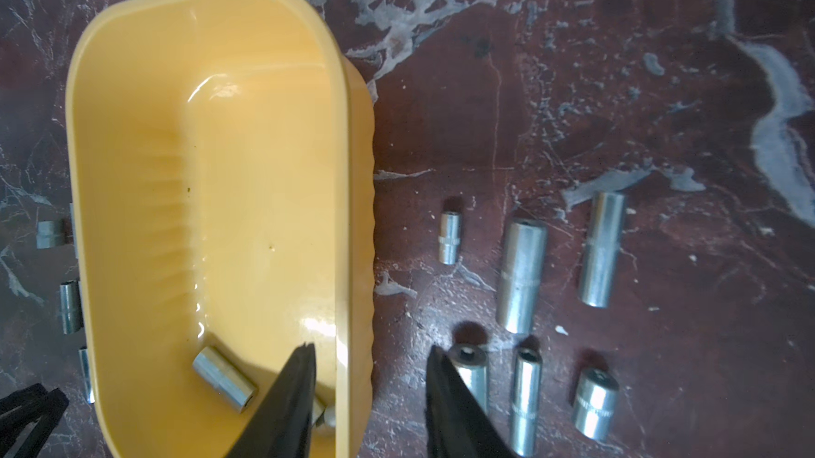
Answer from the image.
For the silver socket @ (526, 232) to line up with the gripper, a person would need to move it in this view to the left.
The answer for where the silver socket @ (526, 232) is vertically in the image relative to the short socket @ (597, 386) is up.
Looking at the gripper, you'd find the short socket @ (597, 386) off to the right in this shot.
